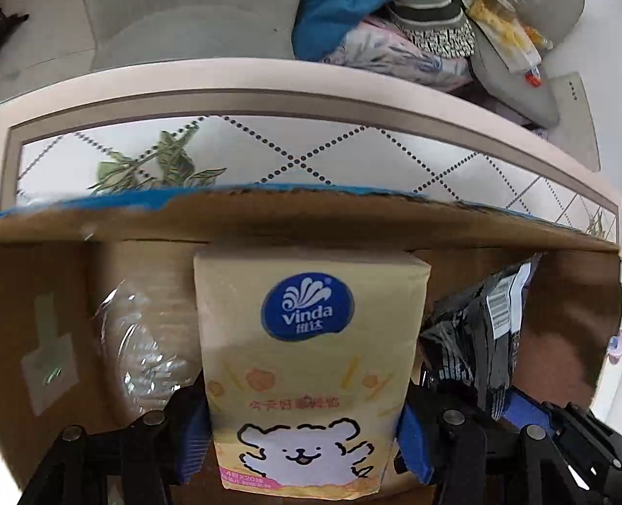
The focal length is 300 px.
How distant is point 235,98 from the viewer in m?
0.166

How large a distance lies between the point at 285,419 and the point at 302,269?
48 millimetres

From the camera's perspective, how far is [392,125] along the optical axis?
0.192 meters

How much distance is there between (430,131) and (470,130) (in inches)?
1.78

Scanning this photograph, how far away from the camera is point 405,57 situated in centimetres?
61.5

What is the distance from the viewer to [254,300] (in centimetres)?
7.5

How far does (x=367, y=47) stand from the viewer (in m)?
0.588

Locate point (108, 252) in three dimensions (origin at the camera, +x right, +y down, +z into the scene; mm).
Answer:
(-117, -3, 144)

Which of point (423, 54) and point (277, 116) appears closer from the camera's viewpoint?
point (277, 116)

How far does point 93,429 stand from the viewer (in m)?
0.117

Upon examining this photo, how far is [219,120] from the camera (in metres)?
0.165

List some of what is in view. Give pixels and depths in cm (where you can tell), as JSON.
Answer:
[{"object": "patterned table", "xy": [347, 154], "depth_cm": 18.5}, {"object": "crinkled clear plastic wrapper", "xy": [134, 333]}, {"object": "yellow Vinda tissue pack", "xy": [309, 363], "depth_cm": 8.0}]

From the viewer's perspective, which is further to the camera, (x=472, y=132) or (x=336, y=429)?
(x=472, y=132)

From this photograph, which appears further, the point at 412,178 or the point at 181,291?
the point at 412,178

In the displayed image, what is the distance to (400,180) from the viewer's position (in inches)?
7.68

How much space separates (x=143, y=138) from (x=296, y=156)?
0.097m

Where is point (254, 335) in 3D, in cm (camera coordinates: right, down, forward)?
(-1.5, 2.2, 7.7)

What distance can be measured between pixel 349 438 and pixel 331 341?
38 mm
